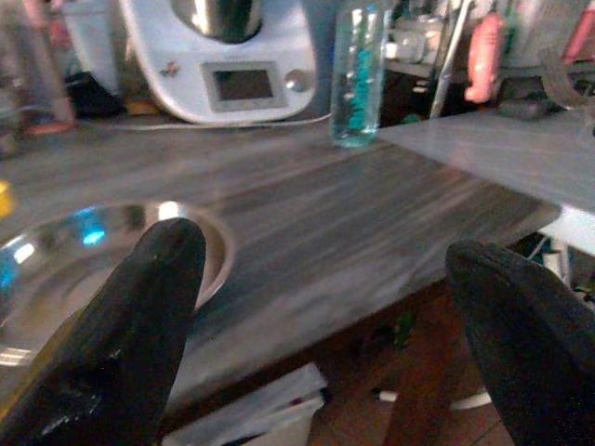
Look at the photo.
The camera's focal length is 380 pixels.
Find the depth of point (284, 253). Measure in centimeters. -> 30.9 cm
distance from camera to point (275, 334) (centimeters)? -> 23.6 cm
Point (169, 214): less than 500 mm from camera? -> yes
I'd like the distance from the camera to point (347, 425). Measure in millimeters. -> 905 mm
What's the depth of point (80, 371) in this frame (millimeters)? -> 55 mm
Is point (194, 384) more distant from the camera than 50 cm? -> no
